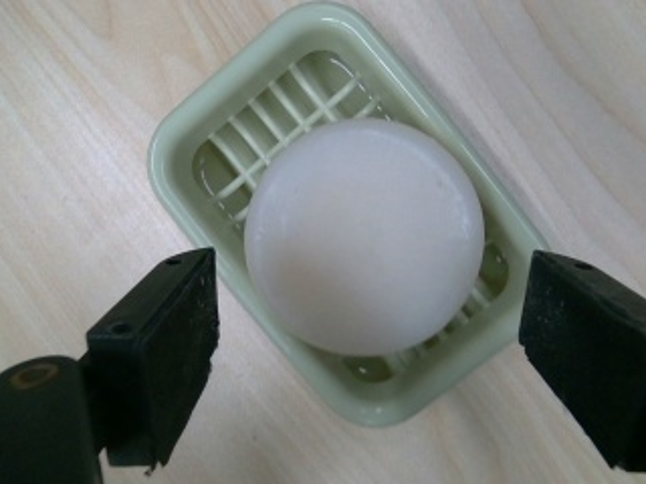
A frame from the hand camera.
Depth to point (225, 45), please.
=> From where the picture was taken, point (225, 45) is about 6.5in away.
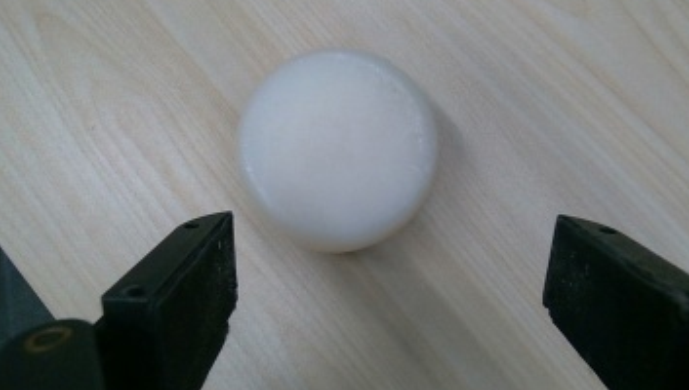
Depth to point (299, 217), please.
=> From where the picture was taken, point (299, 217) is about 5.1in away.
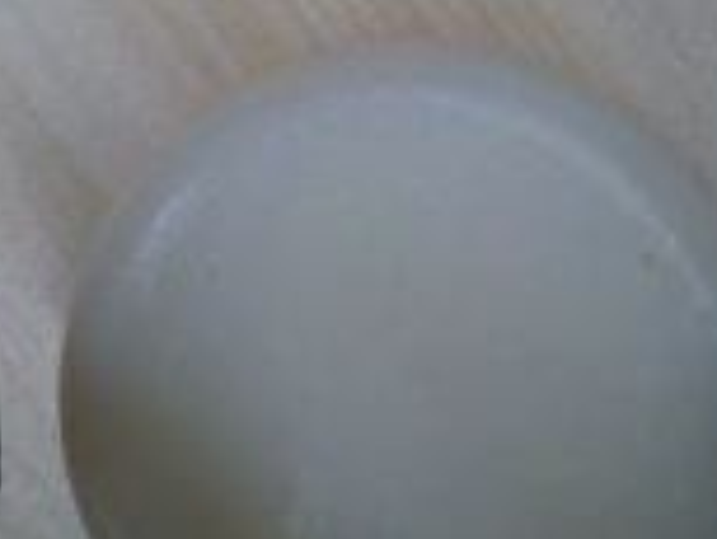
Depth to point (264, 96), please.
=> From where the picture was taken, point (264, 96) is about 3.5in away.
